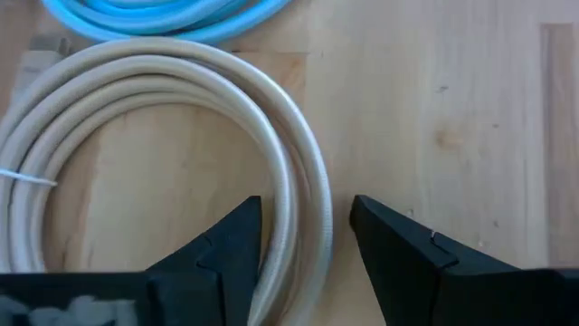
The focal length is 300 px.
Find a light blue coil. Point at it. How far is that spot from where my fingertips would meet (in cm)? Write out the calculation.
Where the fingertips would meet: pixel (317, 211), depth: about 10.9 cm
Light blue coil: pixel (200, 21), depth: about 11.9 cm
Forward = object depth - fingertip depth = 11.9 - 10.9 = 1.0 cm
Right of the fingertips: about -4.6 cm
Down from the fingertips: about -7.5 cm
Straight-line distance = sqrt(forward^2 + right^2 + down^2) = sqrt(1.0^2 + (-4.6)^2 + (-7.5)^2) = 8.9 cm
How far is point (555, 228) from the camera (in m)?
0.096
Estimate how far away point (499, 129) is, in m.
0.103
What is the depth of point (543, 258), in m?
0.095
